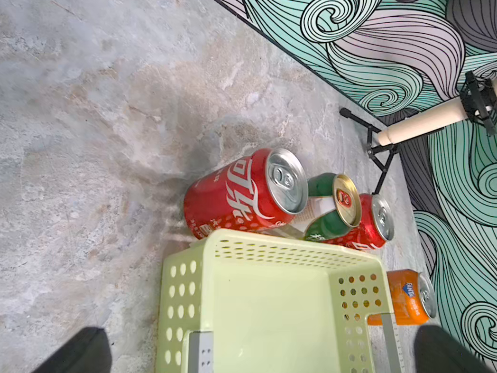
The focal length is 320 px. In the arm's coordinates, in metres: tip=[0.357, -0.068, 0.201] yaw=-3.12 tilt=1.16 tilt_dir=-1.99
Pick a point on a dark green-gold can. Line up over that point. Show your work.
Dark green-gold can: at (331, 216)
Spot straight below the gripper: (61, 349)
Gap right in the picture ≈ 0.188 m
Gap up in the picture ≈ 0.109 m
Picture right, in the arm's axes = (cos(yaw), sin(yaw)) = (cos(-3.12), sin(-3.12)) = (-1.000, -0.022)
Picture up, in the arm's axes = (-sin(yaw), cos(yaw)) = (0.022, -1.000)
Move = gap right × picture right + gap up × picture up = 0.188 × (-1.000, -0.022) + 0.109 × (0.022, -1.000) = (-0.186, -0.113) m
Target = tip + move = (0.357, -0.068) + (-0.186, -0.113) = (0.171, -0.181) m
Distance to move = √((-0.186)² + (-0.113)²) = 0.218 m
Already lined up (within 0.02 m)? 0.218 ≥ 0.02, so no
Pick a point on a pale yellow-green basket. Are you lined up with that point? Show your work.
Pale yellow-green basket: at (264, 364)
Spot straight below the gripper: (61, 349)
Gap right in the picture ≈ 0.199 m
Gap up in the picture ≈ -0.013 m
Picture right, in the arm's axes = (cos(yaw), sin(yaw)) = (cos(-3.12), sin(-3.12)) = (-1.000, -0.022)
Picture up, in the arm's axes = (-sin(yaw), cos(yaw)) = (0.022, -1.000)
Move = gap right × picture right + gap up × picture up = 0.199 × (-1.000, -0.022) + (-0.013) × (0.022, -1.000) = (-0.199, 0.009) m
Target = tip + move = (0.357, -0.068) + (-0.199, 0.009) = (0.158, -0.059) m
Distance to move = √((-0.199)² + 0.009²) = 0.199 m
Lined up (within 0.02 m)? 0.199 ≥ 0.02, so no
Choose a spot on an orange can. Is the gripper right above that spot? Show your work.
Orange can: at (413, 296)
Spot straight below the gripper: (61, 349)
Gap right in the picture ≈ 0.361 m
Gap up in the picture ≈ 0.053 m
Picture right, in the arm's axes = (cos(yaw), sin(yaw)) = (cos(-3.12), sin(-3.12)) = (-1.000, -0.022)
Picture up, in the arm's axes = (-sin(yaw), cos(yaw)) = (0.022, -1.000)
Move = gap right × picture right + gap up × picture up = 0.361 × (-1.000, -0.022) + 0.053 × (0.022, -1.000) = (-0.360, -0.061) m
Target = tip + move = (0.357, -0.068) + (-0.360, -0.061) = (-0.003, -0.129) m
Distance to move = √((-0.360)² + (-0.061)²) = 0.365 m
Lined up (within 0.02 m)? 0.365 ≥ 0.02, so no
